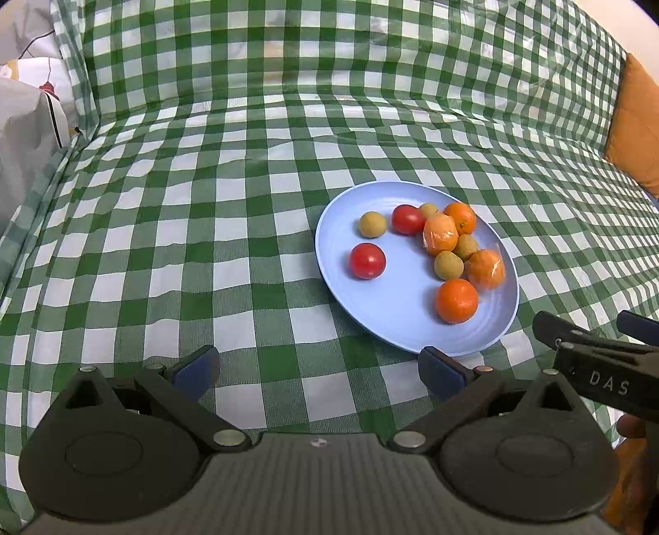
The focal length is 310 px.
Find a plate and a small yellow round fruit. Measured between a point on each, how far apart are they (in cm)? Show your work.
Plate: at (392, 305), depth ≈ 24.8 cm
Small yellow round fruit: at (371, 223), depth ≈ 27.6 cm
Difference in the image plane ≈ 7.3 cm
Depth difference = 27.6 - 24.8 = 2.8 cm
Distance = √(difference in the image plane² + depth difference²) = √(7.3² + 2.8²) = 7.8 cm
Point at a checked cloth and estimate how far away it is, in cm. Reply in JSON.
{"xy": [165, 235], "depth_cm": 27.1}
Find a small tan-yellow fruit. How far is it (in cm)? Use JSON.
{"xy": [428, 208], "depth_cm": 29.6}
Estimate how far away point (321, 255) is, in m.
0.250
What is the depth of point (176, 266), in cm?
25.2
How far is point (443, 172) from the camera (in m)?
0.373
